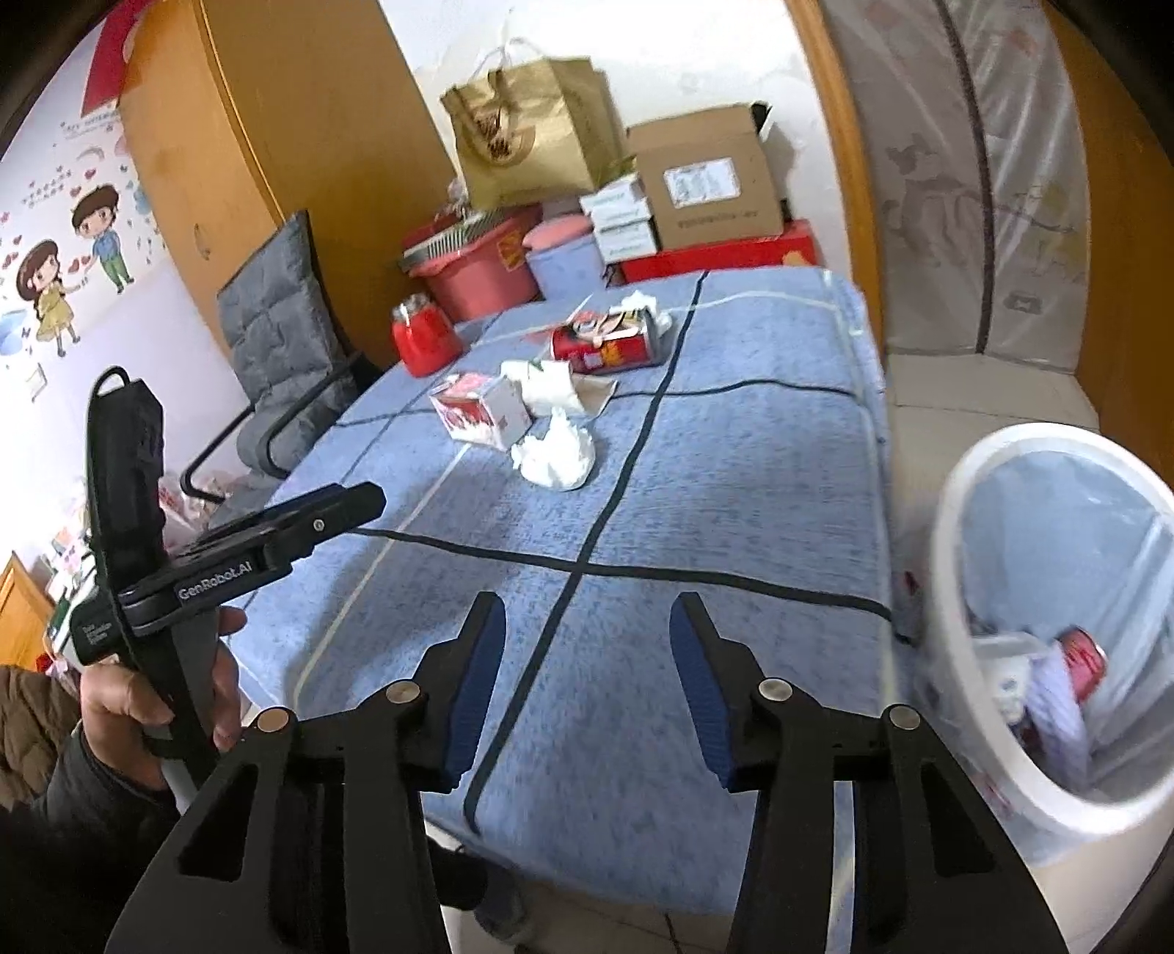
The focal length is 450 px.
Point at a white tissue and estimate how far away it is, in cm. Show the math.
Pixel: (556, 461)
Edge pixels: (530, 481), (585, 430)
Span in pixels = sqrt((585 - 530)^2 + (481 - 430)^2) = 75 px
Actual span ≈ 4.8 cm
Distance = focal length * actual span / span in pixels = 450 * 4.8 / 75 = 28.8 cm
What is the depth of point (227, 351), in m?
1.15
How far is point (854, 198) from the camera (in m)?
0.66
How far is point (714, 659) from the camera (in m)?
0.09
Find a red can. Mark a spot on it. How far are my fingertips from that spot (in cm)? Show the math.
Where the fingertips would meet: pixel (587, 617), depth ≈ 12.9 cm
Red can: pixel (617, 339), depth ≈ 35.4 cm
Ahead = object depth - fingertip depth = 35.4 - 12.9 = 22.5 cm
Right of the fingertips ≈ 2.6 cm
Down from the fingertips ≈ -16.2 cm
Distance = sqrt(ahead^2 + right^2 + down^2) = sqrt(22.5^2 + 2.6^2 + (-16.2)^2) = 27.8 cm
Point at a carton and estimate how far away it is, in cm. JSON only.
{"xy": [703, 166], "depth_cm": 64.6}
